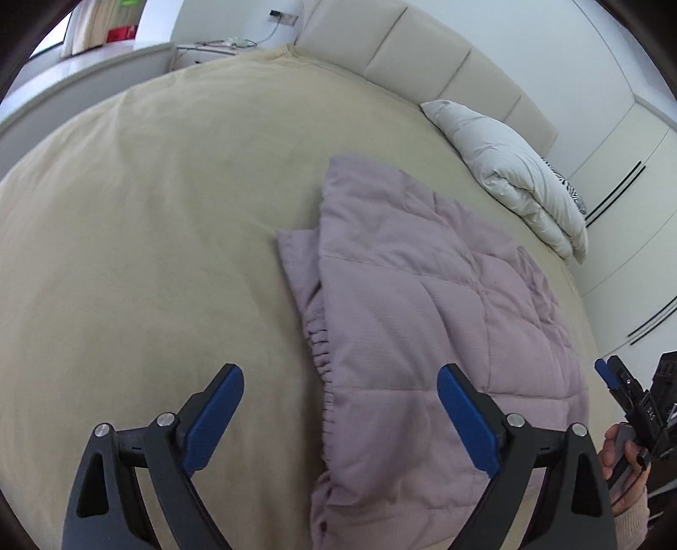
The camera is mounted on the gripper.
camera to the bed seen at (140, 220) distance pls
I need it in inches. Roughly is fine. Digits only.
5

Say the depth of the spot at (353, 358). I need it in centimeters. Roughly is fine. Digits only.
12

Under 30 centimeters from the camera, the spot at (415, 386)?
yes

